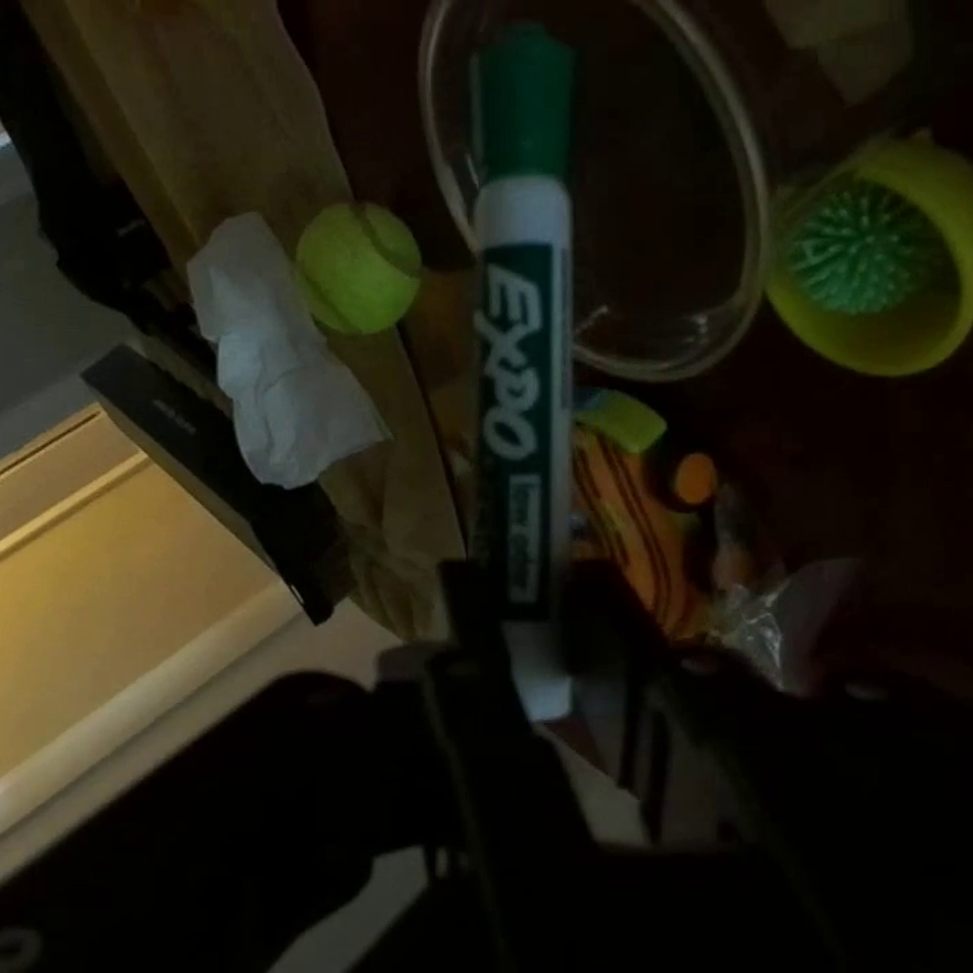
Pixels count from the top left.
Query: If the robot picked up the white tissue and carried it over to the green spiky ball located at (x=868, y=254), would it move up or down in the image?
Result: up
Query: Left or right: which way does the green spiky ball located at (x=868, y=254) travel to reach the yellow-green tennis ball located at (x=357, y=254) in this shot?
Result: left
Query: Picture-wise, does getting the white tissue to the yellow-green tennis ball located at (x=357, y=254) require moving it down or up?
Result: up
